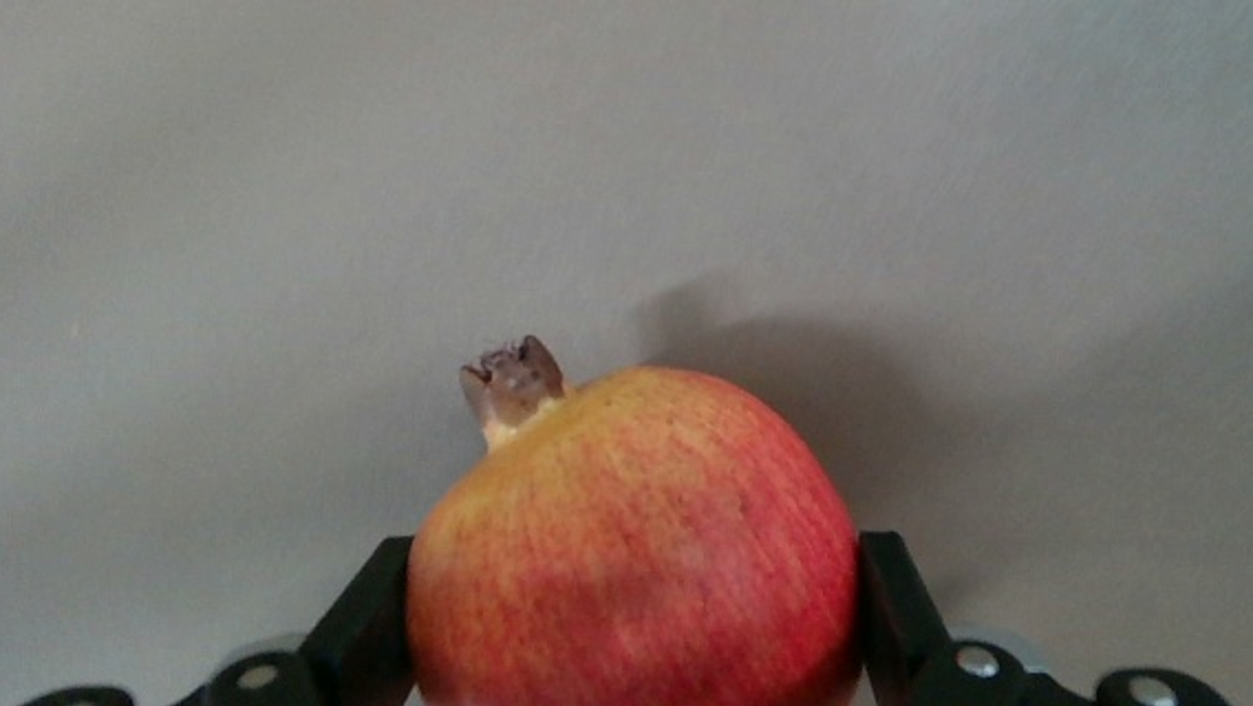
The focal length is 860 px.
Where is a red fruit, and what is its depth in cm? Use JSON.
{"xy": [634, 598], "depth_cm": 12.1}
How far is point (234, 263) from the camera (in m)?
0.203
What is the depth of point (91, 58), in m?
0.209
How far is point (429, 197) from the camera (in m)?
0.190
